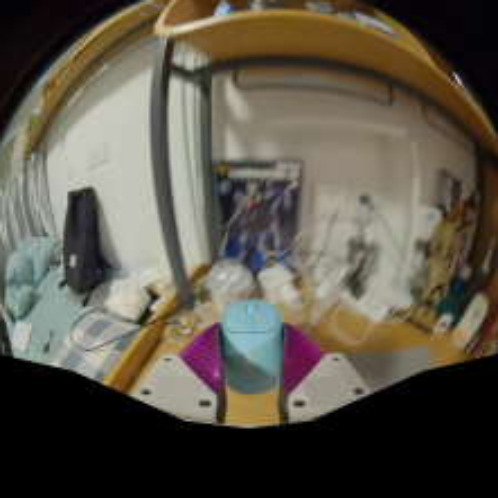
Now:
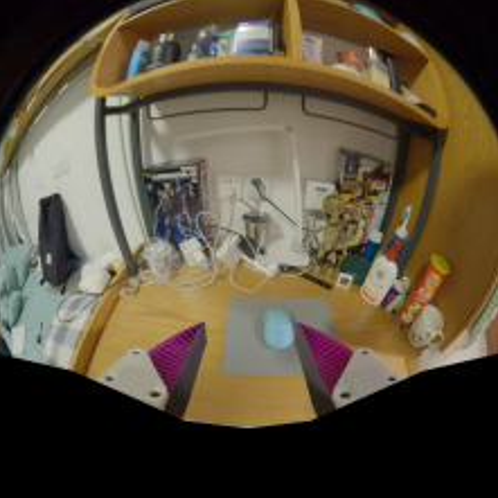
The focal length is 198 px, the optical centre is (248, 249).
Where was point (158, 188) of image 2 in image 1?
[238, 189]
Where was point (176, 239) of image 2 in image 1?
[253, 266]
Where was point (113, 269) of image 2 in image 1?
[155, 291]
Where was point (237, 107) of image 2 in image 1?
[344, 100]
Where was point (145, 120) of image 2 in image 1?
[220, 98]
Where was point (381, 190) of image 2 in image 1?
[473, 220]
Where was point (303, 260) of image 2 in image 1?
[405, 300]
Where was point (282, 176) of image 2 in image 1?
[394, 195]
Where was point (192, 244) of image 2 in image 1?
[280, 274]
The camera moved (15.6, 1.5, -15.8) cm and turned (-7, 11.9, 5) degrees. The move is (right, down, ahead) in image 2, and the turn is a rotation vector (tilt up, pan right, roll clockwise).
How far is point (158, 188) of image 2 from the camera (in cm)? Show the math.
Match in image 1: (238, 189)
Lens distortion: too large to triangulate
Depth ≈ 54.0 cm
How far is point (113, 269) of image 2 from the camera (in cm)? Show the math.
Match in image 1: (155, 291)
Lens distortion: too large to triangulate
Depth ≈ 69.2 cm
